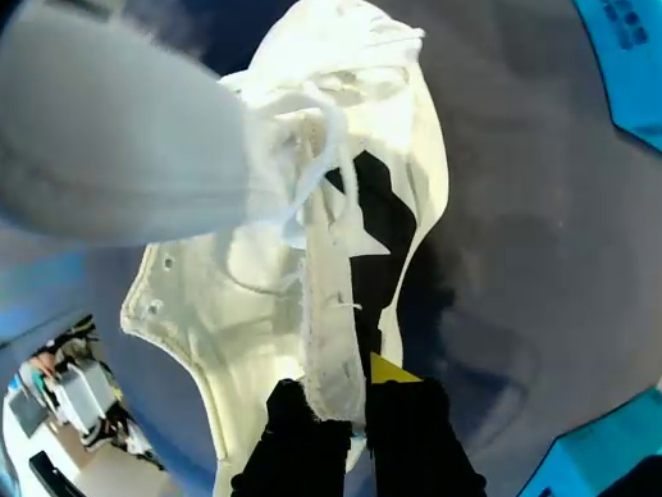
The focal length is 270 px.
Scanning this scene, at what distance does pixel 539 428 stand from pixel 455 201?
307mm

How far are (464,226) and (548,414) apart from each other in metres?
0.269

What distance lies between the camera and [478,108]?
16.8cm

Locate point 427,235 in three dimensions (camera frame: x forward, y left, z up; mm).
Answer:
(190, -71, 10)

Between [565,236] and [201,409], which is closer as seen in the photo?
[565,236]

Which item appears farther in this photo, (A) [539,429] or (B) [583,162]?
(A) [539,429]

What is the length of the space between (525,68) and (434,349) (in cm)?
26.7

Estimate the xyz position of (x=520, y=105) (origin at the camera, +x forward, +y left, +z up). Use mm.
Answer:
(160, -154, 122)

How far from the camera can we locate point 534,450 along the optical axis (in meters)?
0.207

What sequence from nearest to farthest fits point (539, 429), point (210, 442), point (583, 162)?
point (583, 162) → point (539, 429) → point (210, 442)

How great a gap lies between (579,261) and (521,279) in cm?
7.3

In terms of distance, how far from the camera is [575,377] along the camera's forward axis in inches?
7.32

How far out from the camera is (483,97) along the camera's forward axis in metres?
0.165

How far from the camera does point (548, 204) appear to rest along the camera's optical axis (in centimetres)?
17.0

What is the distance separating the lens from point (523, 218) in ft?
0.576

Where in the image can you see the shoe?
[368,118]

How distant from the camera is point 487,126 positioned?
0.554 feet

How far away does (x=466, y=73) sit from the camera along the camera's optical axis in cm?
16.4
